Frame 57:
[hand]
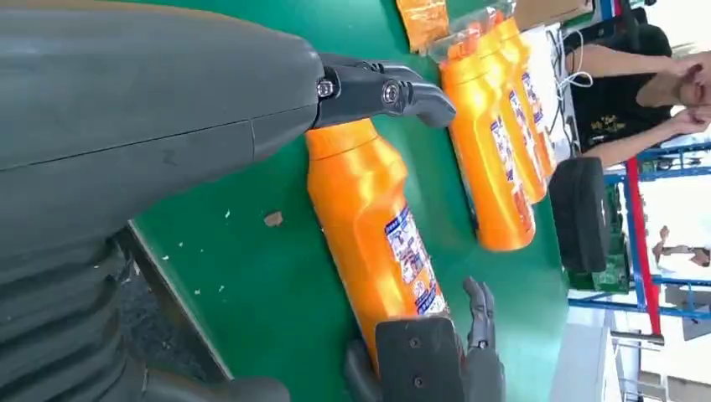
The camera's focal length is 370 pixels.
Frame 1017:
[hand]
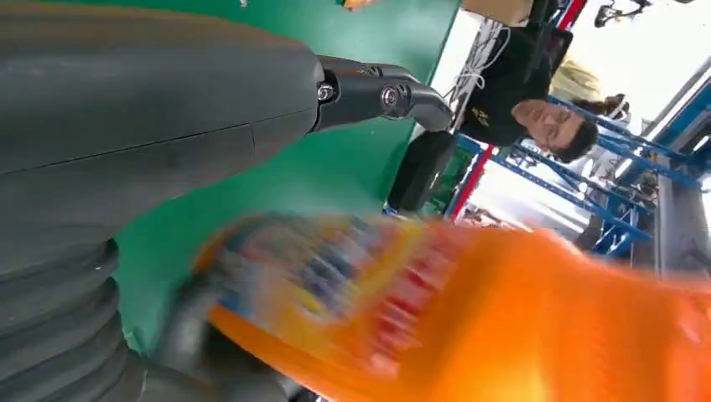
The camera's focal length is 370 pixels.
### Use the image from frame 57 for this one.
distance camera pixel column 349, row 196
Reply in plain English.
Looking through the camera, pixel column 349, row 196 is about 247 mm away.

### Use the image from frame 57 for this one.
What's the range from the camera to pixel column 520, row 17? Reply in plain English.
From where the picture was taken, pixel column 520, row 17 is about 693 mm away.

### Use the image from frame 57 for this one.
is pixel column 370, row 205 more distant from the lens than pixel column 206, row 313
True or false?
true

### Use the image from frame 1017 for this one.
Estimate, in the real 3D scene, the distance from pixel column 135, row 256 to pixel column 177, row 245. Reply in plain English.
Between pixel column 135, row 256 and pixel column 177, row 245, the distance is 53 mm.

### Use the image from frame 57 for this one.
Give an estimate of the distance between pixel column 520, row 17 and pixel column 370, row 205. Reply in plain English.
Between pixel column 520, row 17 and pixel column 370, row 205, the distance is 648 mm.

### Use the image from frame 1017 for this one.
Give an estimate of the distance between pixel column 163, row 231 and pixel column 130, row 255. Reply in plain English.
Straight-line distance, pixel column 163, row 231 to pixel column 130, row 255: 38 mm.

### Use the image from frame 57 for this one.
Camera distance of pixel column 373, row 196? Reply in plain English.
The distance from the camera to pixel column 373, row 196 is 250 mm.

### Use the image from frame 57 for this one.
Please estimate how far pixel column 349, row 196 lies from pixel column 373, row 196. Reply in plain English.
The distance separating pixel column 349, row 196 and pixel column 373, row 196 is roughly 17 mm.

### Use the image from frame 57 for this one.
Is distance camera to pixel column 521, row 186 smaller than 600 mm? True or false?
true

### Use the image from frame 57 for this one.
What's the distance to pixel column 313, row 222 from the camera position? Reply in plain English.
Measured from the camera, pixel column 313, row 222 is 269 mm away.

